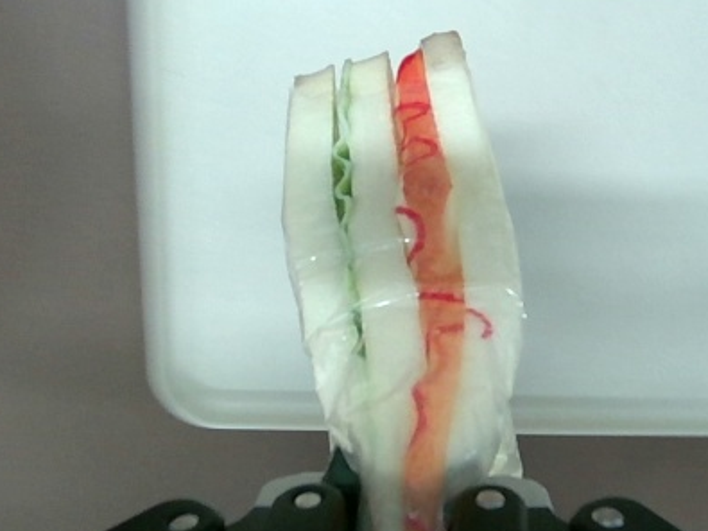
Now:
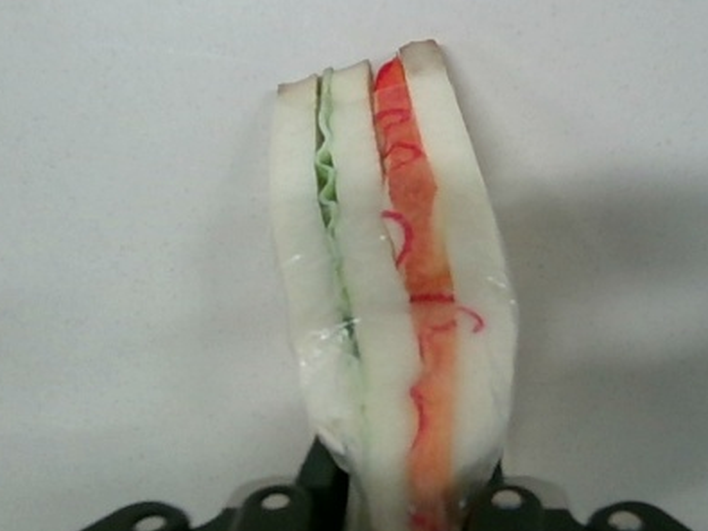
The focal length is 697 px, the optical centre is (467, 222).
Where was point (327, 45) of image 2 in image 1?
[506, 73]
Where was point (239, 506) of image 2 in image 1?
on the gripper
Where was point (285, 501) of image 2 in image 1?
on the gripper
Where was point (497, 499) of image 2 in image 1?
on the gripper
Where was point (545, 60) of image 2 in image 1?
[618, 106]
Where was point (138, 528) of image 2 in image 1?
on the gripper
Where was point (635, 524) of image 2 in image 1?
on the gripper
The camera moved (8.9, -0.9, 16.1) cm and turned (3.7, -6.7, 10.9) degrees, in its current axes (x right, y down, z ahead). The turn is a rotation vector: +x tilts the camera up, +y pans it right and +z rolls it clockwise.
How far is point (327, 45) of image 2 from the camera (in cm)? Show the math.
Same point in image 1: (506, 73)
Lens distortion: small
Corrected for the turn = (506, 73) rotated by (-3.7, 6.7, -10.9) degrees = (562, 106)
Parallax in x = 562 - 327 = 235 px
Pixels from centre = 562 - 467 = 95 px
Depth = (focal length × move right - pixels from centre × move ahead) / parallax = (697 × 8.9 - 95 × 16.1) / 235 = (6203.3 - 1529.5) / 235 = 4673.8 / 235 = 19.9 cm
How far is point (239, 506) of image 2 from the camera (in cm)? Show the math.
Same point in image 1: it moves with the camera, so can't triangulate
Depth by eye ≈ 11.7 cm
